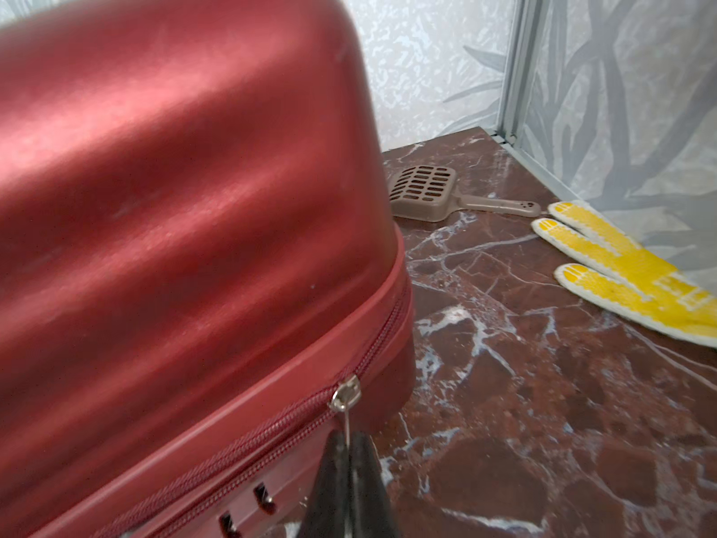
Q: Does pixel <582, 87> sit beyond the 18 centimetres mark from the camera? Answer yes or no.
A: Yes
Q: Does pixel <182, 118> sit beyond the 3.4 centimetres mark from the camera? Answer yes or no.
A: Yes
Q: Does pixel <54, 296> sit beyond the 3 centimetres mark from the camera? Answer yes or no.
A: Yes
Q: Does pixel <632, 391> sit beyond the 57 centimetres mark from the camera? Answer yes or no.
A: No
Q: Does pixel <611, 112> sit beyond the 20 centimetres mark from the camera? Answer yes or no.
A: Yes
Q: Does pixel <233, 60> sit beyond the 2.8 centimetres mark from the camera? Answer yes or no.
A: Yes
